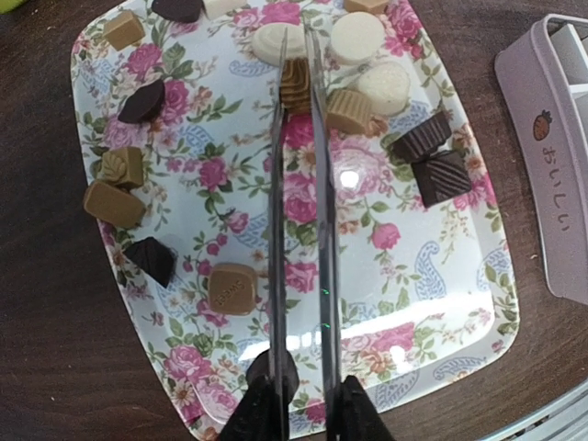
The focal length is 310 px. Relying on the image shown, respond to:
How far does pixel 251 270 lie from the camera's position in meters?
0.160

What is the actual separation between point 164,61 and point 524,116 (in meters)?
0.228

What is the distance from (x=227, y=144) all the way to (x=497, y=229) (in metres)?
0.157

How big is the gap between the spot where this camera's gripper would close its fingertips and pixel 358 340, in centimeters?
7.8

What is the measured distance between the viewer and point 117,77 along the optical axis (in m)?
0.162

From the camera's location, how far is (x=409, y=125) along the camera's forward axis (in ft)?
0.526

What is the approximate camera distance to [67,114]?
0.169 meters

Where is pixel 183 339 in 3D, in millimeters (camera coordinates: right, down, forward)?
(-70, 65, 167)

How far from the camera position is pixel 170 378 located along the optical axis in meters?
0.158

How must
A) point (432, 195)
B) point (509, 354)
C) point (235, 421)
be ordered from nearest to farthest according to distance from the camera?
1. point (235, 421)
2. point (432, 195)
3. point (509, 354)

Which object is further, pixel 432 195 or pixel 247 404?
pixel 432 195

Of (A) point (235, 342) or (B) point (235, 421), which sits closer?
(B) point (235, 421)

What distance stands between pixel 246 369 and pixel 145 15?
24.0 centimetres

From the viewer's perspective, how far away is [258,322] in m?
0.165

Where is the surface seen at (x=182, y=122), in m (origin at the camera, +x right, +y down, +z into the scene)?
(-0.069, -0.061, 0.162)

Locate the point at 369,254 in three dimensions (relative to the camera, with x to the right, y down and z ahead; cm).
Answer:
(3.6, 1.4, 16.2)

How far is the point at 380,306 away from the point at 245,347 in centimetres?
7.9

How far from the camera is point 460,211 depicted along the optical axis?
162 mm

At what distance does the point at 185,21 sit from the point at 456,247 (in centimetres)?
21.2

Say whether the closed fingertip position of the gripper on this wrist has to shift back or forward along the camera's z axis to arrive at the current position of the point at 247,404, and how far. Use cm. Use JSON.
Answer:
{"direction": "back", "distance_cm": 2.4}

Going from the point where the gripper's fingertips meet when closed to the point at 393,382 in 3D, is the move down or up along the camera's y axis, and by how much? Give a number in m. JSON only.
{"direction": "down", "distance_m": 0.038}

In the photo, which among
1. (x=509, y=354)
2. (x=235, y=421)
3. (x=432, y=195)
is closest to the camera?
(x=235, y=421)

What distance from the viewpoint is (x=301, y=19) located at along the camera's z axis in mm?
159

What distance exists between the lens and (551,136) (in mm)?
133

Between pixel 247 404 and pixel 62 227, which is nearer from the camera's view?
pixel 247 404

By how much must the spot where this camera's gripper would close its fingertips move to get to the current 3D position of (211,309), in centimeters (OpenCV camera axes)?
(-4.9, -1.1, 6.2)

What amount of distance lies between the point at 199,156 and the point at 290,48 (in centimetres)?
7.8
